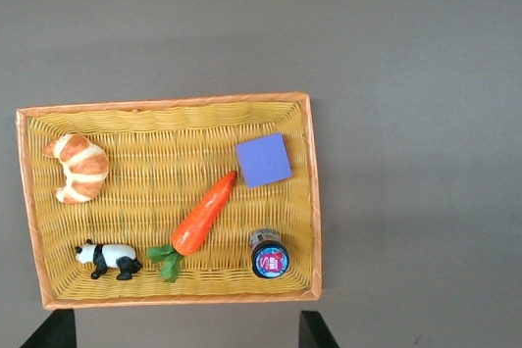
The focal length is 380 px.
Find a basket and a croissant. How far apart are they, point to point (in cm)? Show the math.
Basket: pixel (170, 148), depth ≈ 56.7 cm
Croissant: pixel (84, 161), depth ≈ 52.2 cm
Gap across the image ≈ 11.5 cm
Depth gap = 56.7 - 52.2 = 4.5 cm
Distance = sqrt(gap across the image^2 + depth gap^2) = sqrt(11.5^2 + 4.5^2) = 12.3 cm
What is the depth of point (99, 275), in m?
0.567
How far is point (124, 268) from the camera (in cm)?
55.2
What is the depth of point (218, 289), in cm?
54.7
